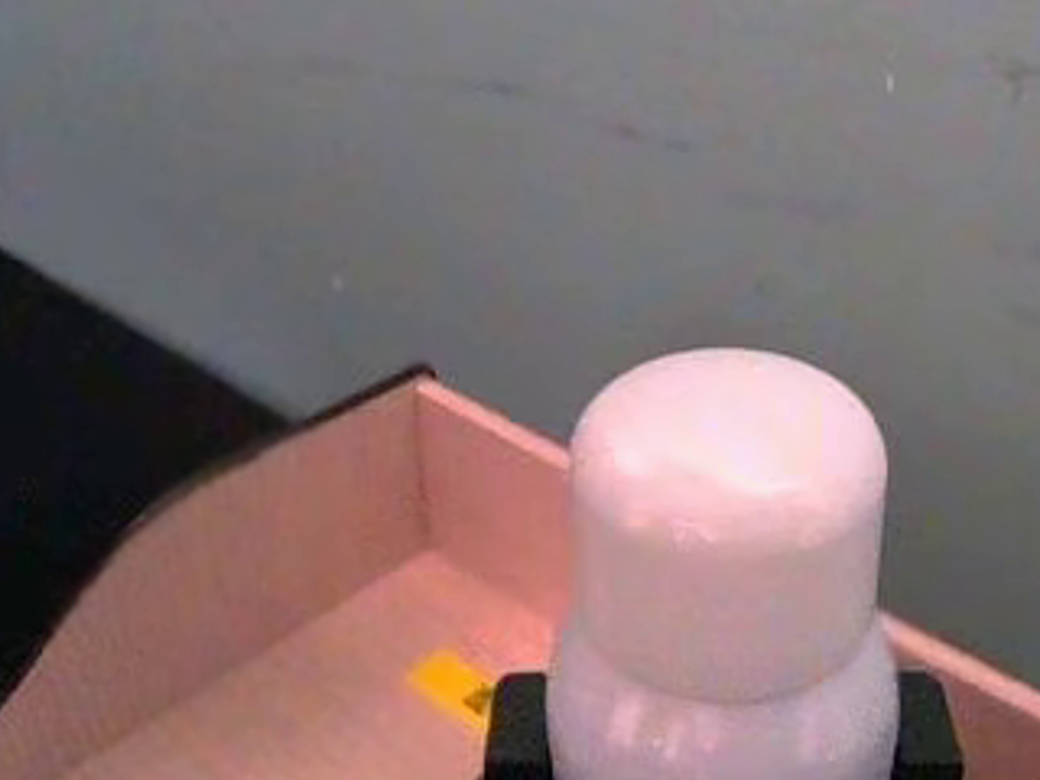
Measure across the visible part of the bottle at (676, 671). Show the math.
Physical span ≈ 3.8 cm
Edges: (549, 676), (893, 663)
Span in pixels = √((893 - 549)² + (676 - 663)²) = 344 px
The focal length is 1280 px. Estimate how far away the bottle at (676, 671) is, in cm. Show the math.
Depth = focal length · physical span / span in pixels = 1280 · 3.8 / 344 = 14.1 cm
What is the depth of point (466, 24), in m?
0.406
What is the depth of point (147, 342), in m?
0.628
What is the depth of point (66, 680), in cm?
27.8
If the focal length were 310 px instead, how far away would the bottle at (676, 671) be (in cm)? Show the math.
Depth = focal length · physical span / span in pixels = 310 · 3.8 / 344 = 3.4 cm
